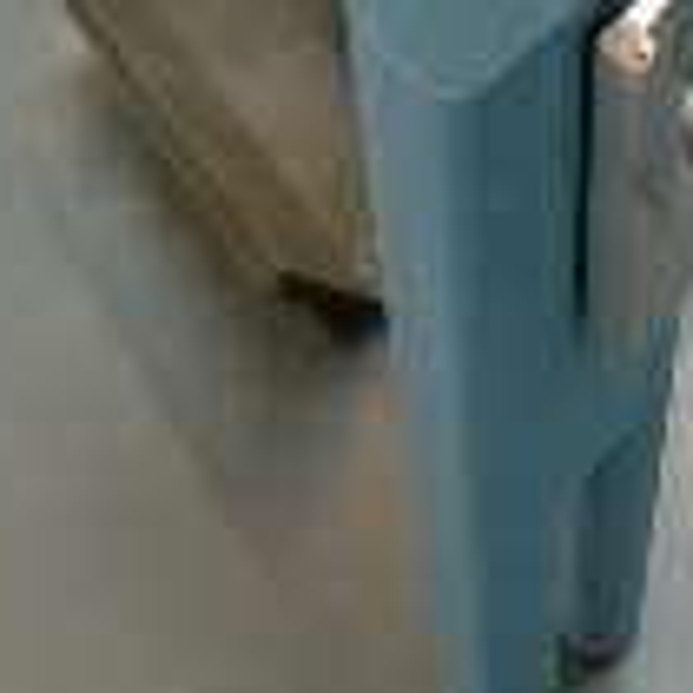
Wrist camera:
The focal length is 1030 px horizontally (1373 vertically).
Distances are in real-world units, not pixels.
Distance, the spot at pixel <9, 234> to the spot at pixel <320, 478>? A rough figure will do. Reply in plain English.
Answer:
The direct distance between the spot at pixel <9, 234> and the spot at pixel <320, 478> works out to 11 cm.
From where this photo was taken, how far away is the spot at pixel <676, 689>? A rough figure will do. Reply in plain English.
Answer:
The camera is separated from the spot at pixel <676, 689> by 23 cm.
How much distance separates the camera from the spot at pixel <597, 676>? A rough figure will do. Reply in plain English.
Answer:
Looking through the camera, the spot at pixel <597, 676> is about 23 cm away.
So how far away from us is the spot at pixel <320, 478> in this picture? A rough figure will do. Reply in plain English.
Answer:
From the look of it, the spot at pixel <320, 478> is 26 cm from the camera.
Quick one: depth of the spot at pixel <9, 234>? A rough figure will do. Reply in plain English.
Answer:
The distance between the lens and the spot at pixel <9, 234> is 31 cm.
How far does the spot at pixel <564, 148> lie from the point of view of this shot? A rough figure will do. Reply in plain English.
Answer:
The distance from the camera to the spot at pixel <564, 148> comes out to 12 cm.
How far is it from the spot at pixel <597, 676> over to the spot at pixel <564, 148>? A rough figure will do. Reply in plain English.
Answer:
In the real scene, the spot at pixel <597, 676> and the spot at pixel <564, 148> are separated by 13 cm, point to point.
